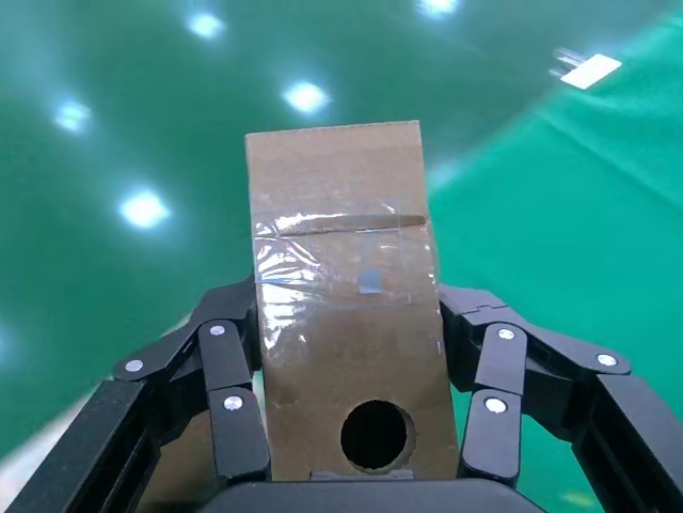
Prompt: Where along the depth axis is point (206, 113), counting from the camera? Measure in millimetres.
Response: 721

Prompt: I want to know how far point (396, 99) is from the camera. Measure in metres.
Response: 0.699

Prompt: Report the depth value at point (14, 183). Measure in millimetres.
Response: 702

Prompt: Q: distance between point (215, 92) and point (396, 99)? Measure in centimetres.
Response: 28.9

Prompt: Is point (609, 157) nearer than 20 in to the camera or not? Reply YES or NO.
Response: NO

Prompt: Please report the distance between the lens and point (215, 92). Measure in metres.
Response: 0.736

